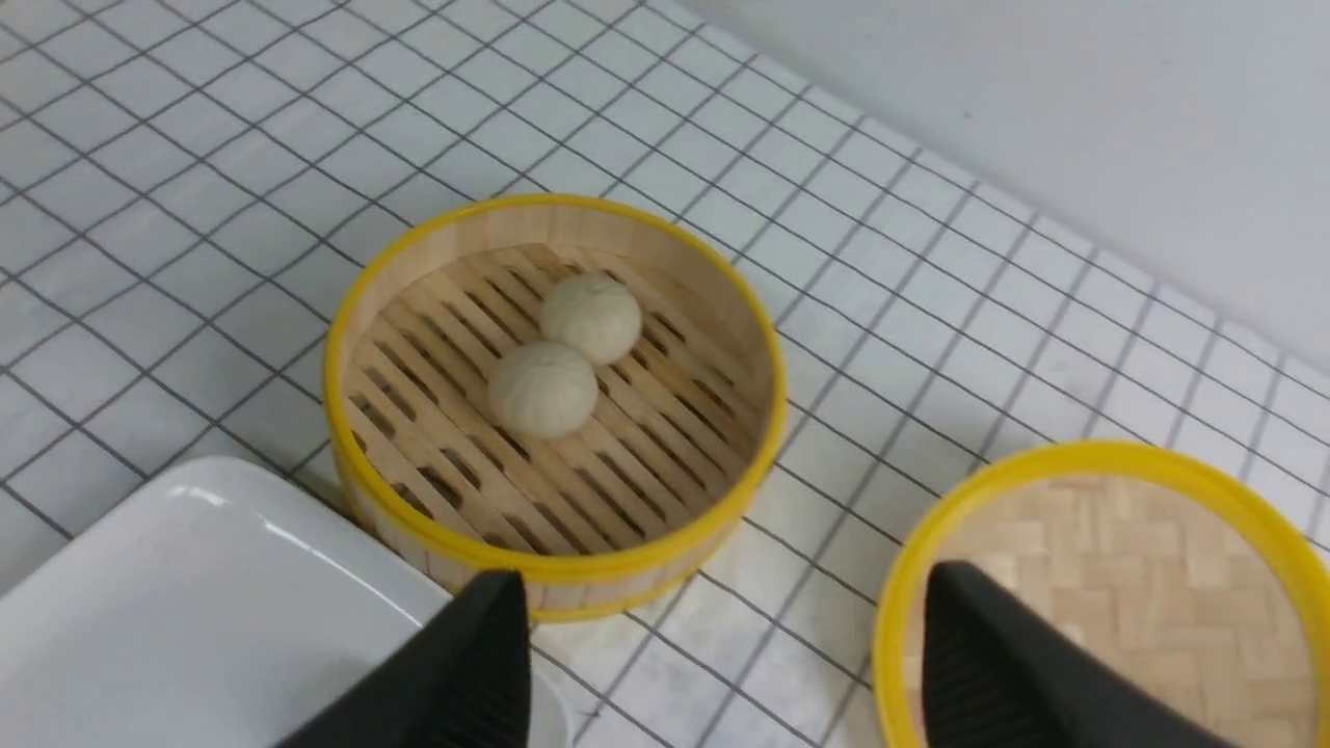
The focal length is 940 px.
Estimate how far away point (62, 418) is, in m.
0.46
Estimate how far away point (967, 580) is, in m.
0.11
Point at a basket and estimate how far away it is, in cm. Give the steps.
Pixel: (597, 510)
Edge pixels: (331, 330), (765, 472)
Apparent size = sqrt((765 - 331)**2 + (472 - 330)**2) = 457 px
Physical size ~ 21.4 cm
Depth = focal length * physical size / apparent size = 940 * 21.4 / 457 = 44.0 cm
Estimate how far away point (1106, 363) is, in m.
0.60
